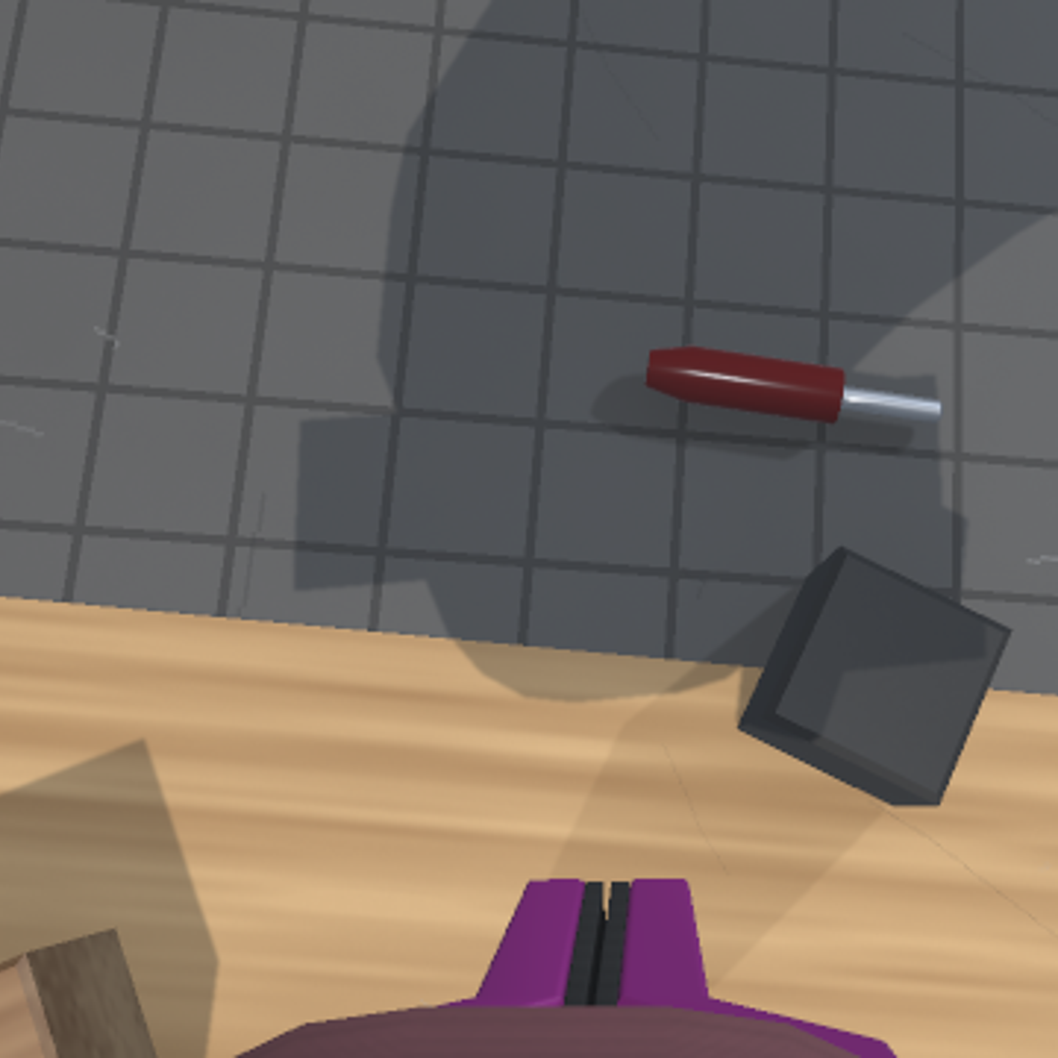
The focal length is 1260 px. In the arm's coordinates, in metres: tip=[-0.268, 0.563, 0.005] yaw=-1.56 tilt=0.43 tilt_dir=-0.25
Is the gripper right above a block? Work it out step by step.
Block: pixel (877, 680)
Going straight down, the gripper lands at: (592, 921)
Offset right in the image: about 0.040 m
Offset up in the image: about 0.036 m
Image right, in the arm's axes = (cos(yaw), sin(yaw)) = (cos(-1.56), sin(-1.56)) = (0.011, -1.000)
Image up, in the arm's axes = (-sin(yaw), cos(yaw)) = (1.000, 0.011)
Move = offset right * image right + offset up * image up = 0.040 * (0.011, -1.000) + 0.036 * (1.000, 0.011) = (0.036, -0.040) m
Goal = tip + move = (-0.268, 0.563) + (0.036, -0.040) = (-0.232, 0.523) m
Distance to move = sqrt(0.036^2 + (-0.040)^2) = 0.054 m
Lined up (within 0.02 m)? 0.054 >= 0.02, so no
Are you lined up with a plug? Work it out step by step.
Plug: pixel (774, 386)
Going straight down, the gripper lands at: (592, 921)
Offset right in the image: about 0.030 m
Offset up in the image: about 0.086 m
Image right, in the arm's axes = (cos(yaw), sin(yaw)) = (cos(-1.56), sin(-1.56)) = (0.011, -1.000)
Image up, in the arm's axes = (-sin(yaw), cos(yaw)) = (1.000, 0.011)
Move = offset right * image right + offset up * image up = 0.030 * (0.011, -1.000) + 0.086 * (1.000, 0.011) = (0.086, -0.029) m
Goal = tip + move = (-0.268, 0.563) + (0.086, -0.029) = (-0.182, 0.534) m
Distance to move = sqrt(0.086^2 + (-0.029)^2) = 0.091 m
Lined up (within 0.02 m)? 0.091 >= 0.02, so no
